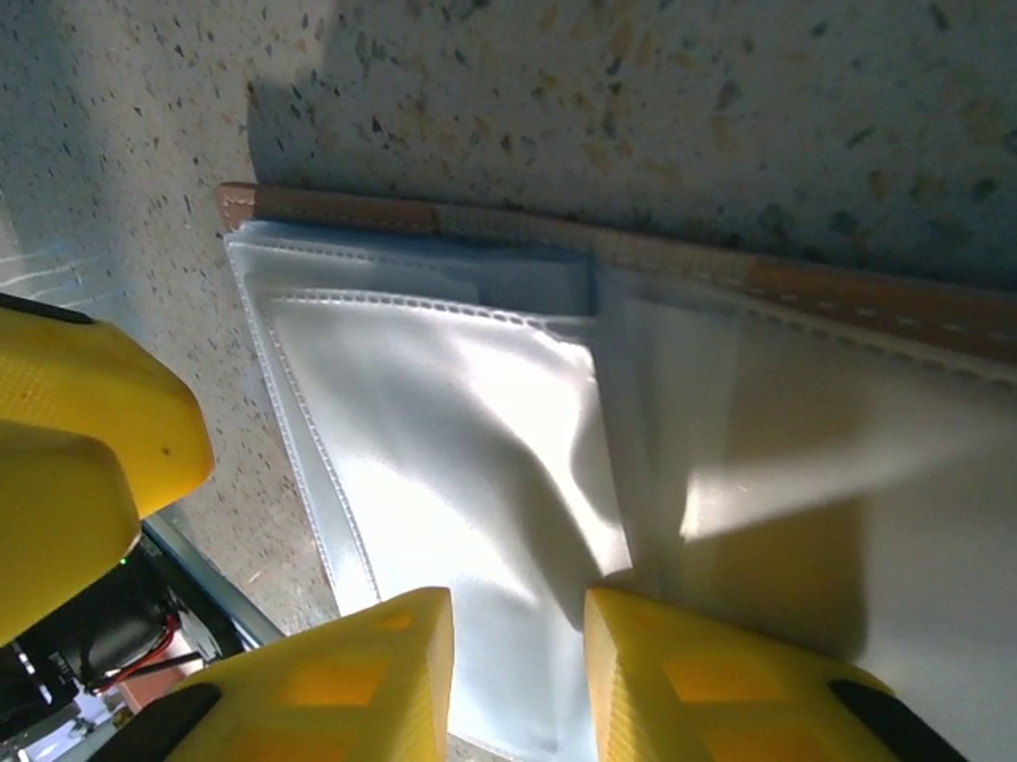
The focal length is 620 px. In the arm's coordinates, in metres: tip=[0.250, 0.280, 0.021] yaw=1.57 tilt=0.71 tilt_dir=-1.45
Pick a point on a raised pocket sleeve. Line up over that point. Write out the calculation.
Raised pocket sleeve: at (445, 413)
Going straight down, the gripper lands at: (545, 593)
Gap right in the image ~ -0.017 m
Gap up in the image ~ 0.028 m
Image right, in the arm's axes = (cos(yaw), sin(yaw)) = (cos(1.57), sin(1.57)) = (0.001, 1.000)
Image up, in the arm's axes = (-sin(yaw), cos(yaw)) = (-1.000, 0.001)
Move = gap right * image right + gap up * image up = -0.017 * (0.001, 1.000) + 0.028 * (-1.000, 0.001) = (-0.028, -0.017) m
New position = tip + move = (0.250, 0.280) + (-0.028, -0.017) = (0.222, 0.263) m
Length of the move = sqrt((-0.028)**2 + (-0.017)**2) = 0.033 m
Lined up to begin with (within 0.02 m)? 0.033 >= 0.02, so no
